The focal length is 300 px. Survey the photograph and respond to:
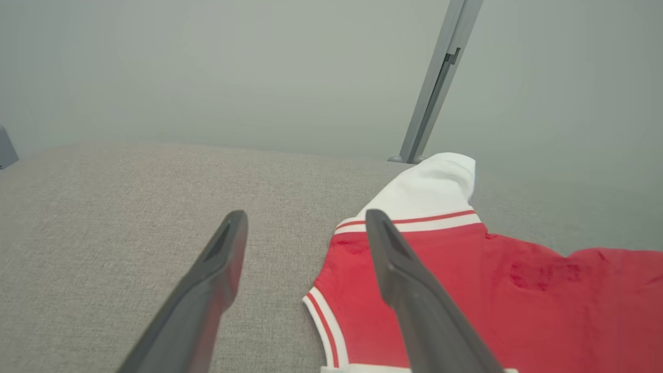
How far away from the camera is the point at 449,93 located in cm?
72.1

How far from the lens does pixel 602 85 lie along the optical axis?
73.2 cm

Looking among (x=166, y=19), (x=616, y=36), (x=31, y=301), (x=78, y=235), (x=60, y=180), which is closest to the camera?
(x=31, y=301)

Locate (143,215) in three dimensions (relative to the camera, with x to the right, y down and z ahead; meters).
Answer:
(-0.177, 0.027, 0.268)

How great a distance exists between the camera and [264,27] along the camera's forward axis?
1.950 ft

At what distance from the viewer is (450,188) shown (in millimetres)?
291

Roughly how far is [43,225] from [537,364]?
1.350 ft

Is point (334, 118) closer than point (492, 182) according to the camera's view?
No

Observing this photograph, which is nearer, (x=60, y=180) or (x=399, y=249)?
(x=399, y=249)

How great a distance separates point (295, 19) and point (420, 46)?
10.57 inches

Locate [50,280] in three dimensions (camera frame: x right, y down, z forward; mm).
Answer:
(-206, 69, 198)

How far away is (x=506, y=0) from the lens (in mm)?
623

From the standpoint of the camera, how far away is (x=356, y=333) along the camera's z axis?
0.641 ft

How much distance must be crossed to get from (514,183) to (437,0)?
398 mm

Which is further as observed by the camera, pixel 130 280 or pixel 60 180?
pixel 60 180

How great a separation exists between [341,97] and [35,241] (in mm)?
591

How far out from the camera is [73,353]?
162mm

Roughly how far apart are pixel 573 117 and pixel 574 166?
0.520 feet

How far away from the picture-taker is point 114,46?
57.5 cm

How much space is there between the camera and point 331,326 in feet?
0.642

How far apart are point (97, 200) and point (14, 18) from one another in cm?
57.1

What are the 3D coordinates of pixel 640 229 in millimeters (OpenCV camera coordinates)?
(417, 58, 403)

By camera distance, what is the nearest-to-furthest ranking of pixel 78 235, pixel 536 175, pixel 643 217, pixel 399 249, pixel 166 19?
pixel 399 249
pixel 78 235
pixel 643 217
pixel 166 19
pixel 536 175
